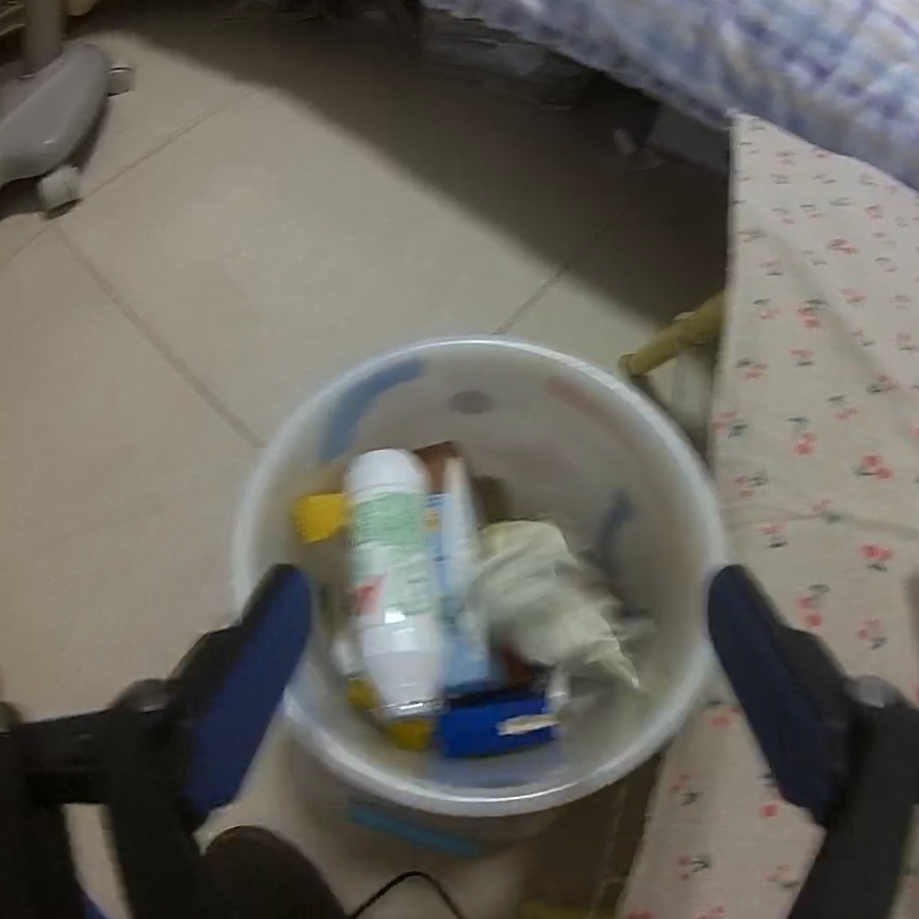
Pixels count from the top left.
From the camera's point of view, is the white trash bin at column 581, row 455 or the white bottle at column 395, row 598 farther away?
It's the white trash bin.

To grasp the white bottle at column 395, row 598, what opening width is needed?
1.3 inches or so.

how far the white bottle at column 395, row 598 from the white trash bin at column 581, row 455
4.5 inches

